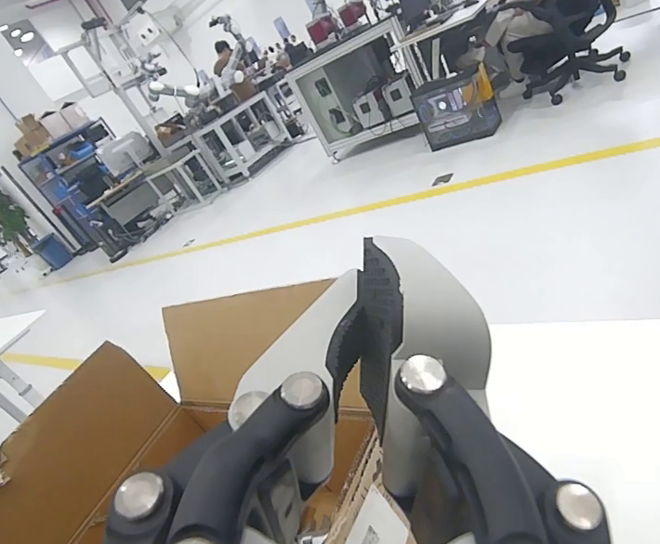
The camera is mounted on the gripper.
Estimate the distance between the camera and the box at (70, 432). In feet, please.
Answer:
1.6 feet from the camera.
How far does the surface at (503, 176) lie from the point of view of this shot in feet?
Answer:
8.3 feet from the camera.
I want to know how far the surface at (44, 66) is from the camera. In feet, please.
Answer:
Maybe 21.3 feet.
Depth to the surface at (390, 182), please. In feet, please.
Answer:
Roughly 10.8 feet from the viewpoint.
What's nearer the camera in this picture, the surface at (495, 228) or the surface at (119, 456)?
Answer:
The surface at (119, 456) sits closer.
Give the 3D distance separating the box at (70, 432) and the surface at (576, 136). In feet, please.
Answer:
It's about 9.2 feet.
